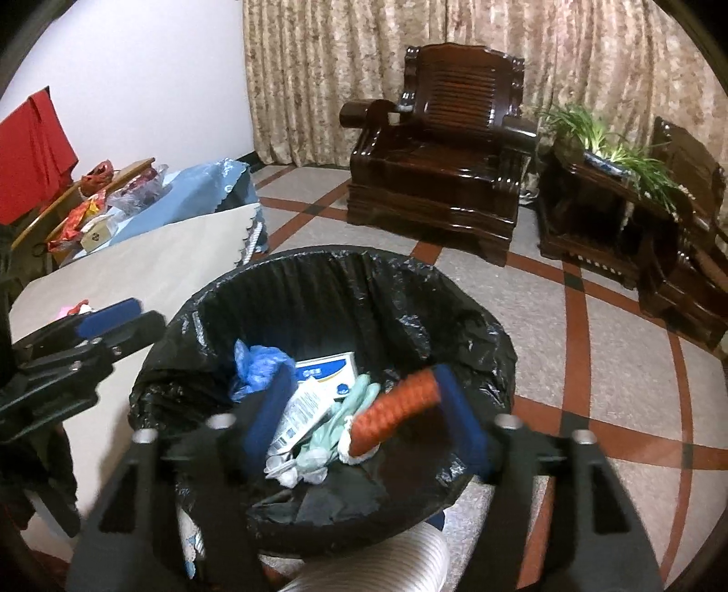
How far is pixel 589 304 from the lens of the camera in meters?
0.91

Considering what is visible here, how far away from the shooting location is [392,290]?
318 mm

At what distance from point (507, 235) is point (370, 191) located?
63.7 centimetres

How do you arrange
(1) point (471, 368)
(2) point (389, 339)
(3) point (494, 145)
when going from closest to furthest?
1. (1) point (471, 368)
2. (2) point (389, 339)
3. (3) point (494, 145)

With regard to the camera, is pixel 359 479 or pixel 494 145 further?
pixel 494 145

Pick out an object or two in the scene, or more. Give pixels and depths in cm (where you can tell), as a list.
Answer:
- bin [477, 314]: 23.1 cm
- orange wrapper [393, 416]

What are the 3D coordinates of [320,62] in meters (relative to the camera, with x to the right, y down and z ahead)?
(-0.342, -1.772, 1.509)

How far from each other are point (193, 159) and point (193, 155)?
0.105 ft

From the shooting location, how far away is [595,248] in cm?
100.0

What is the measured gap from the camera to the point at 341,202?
5.240ft

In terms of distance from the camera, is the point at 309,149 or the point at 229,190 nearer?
the point at 229,190

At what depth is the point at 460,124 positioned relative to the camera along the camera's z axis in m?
1.26

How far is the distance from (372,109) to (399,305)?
108.5 cm

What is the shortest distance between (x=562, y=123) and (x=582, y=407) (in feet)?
4.29

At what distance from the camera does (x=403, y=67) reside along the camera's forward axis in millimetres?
1311

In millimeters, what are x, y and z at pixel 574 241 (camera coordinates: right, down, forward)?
(996, -276, 1039)

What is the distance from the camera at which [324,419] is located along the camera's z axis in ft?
0.99

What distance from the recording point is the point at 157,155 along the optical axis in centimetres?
141.5
